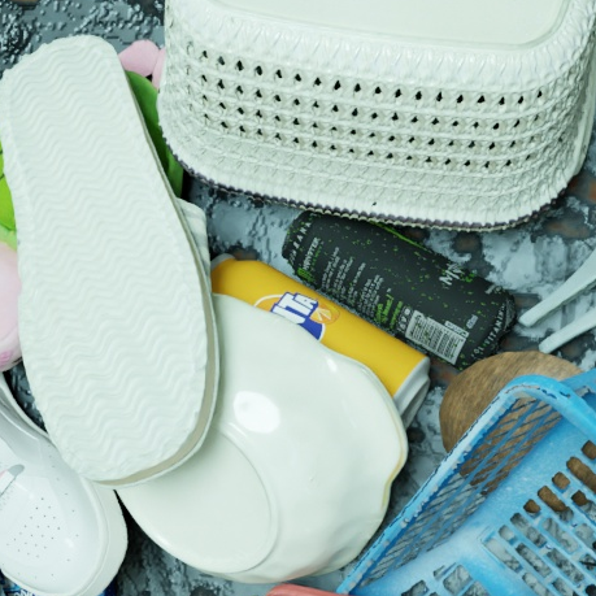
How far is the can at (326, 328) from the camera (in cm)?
70.2
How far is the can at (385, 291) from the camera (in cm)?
69.5
